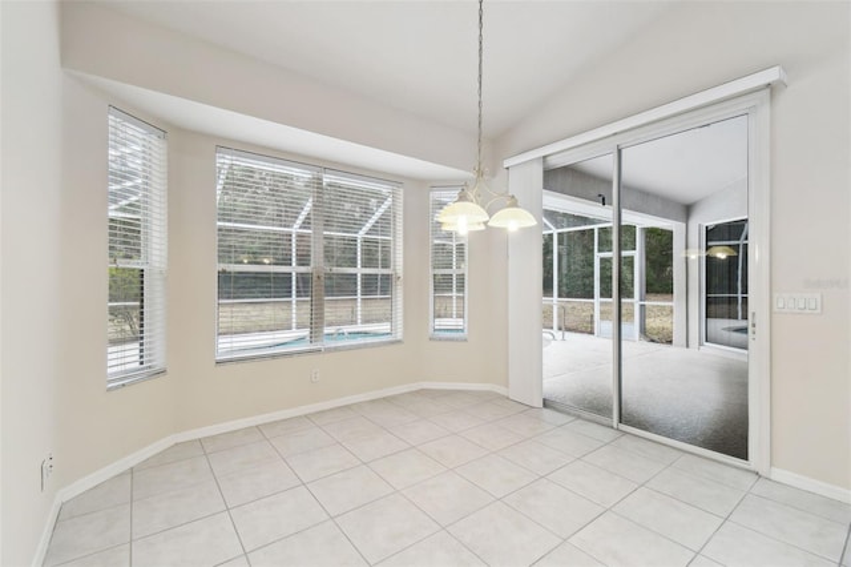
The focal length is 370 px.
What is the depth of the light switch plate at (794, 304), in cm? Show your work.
Edge pixels: (773, 303), (822, 303)
Physical span ≈ 31.3 cm
Apparent span = 822 − 773 = 49 px
Depth = focal length × physical span ÷ apparent span = 370 × 31.3 ÷ 49 = 236.3 cm
